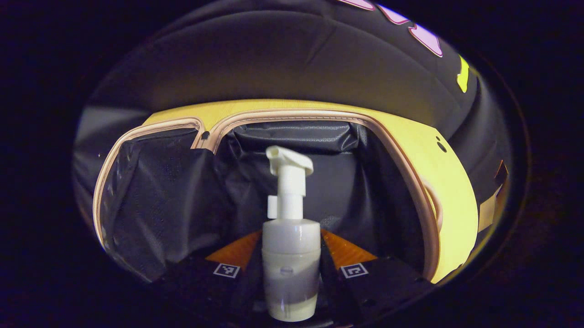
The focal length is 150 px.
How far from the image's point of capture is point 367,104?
31.7 cm

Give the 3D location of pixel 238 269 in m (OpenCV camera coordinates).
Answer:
(-0.034, 0.069, 0.063)

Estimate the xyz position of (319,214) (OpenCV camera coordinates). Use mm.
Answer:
(31, 69, 179)

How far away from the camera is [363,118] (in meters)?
0.19

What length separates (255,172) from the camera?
0.635ft

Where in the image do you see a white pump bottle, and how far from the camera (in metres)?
(291, 255), 0.083 metres

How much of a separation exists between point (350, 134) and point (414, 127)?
34.5 centimetres

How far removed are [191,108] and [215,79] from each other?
11.3 cm

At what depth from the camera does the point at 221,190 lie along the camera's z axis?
0.478ft

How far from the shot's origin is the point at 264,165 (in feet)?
0.65

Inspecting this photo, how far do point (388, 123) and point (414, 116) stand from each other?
164 mm

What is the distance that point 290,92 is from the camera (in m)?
0.28

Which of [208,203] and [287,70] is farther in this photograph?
[287,70]

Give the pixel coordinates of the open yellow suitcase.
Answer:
[449, 191]

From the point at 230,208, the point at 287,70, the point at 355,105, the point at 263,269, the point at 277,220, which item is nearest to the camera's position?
the point at 263,269

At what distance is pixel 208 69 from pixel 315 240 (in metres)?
0.33

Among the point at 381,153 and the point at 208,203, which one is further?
the point at 381,153

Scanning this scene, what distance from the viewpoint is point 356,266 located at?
0.06 meters

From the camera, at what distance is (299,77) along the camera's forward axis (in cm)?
23.7
